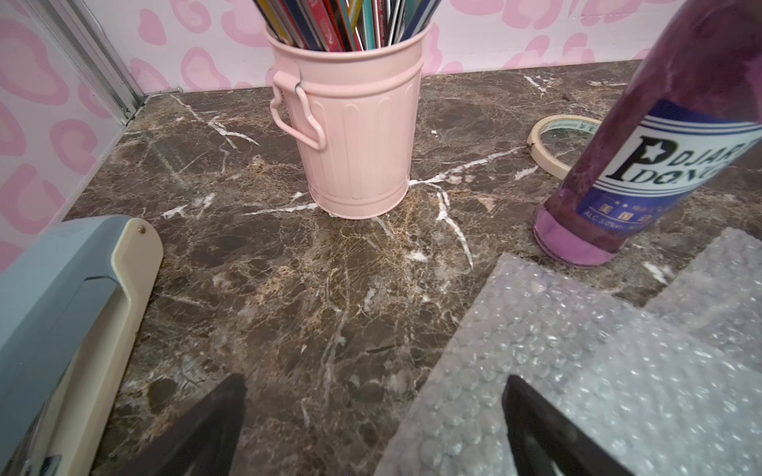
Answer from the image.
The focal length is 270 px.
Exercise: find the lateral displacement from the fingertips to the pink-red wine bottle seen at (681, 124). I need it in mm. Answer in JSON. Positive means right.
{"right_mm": 125}
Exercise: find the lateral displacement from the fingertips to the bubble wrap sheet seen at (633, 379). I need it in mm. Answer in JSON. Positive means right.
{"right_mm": 147}
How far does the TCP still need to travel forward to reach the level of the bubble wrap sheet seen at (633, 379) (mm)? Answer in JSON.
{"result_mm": 37}
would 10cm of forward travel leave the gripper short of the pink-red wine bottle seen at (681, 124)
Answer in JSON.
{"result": false}
